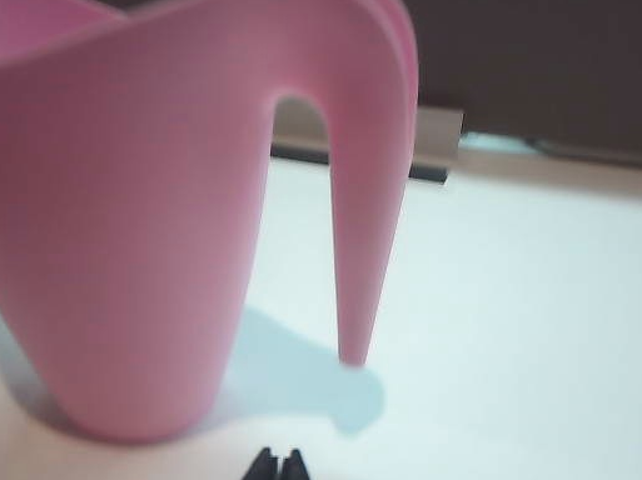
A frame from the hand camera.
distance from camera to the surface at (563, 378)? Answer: Around 336 millimeters.
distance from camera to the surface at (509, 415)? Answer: Around 308 millimeters.
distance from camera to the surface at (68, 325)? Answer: Around 231 millimeters.
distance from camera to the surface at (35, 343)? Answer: Around 245 millimeters.
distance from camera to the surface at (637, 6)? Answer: Around 585 millimeters.
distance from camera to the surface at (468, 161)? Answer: Around 680 millimeters.
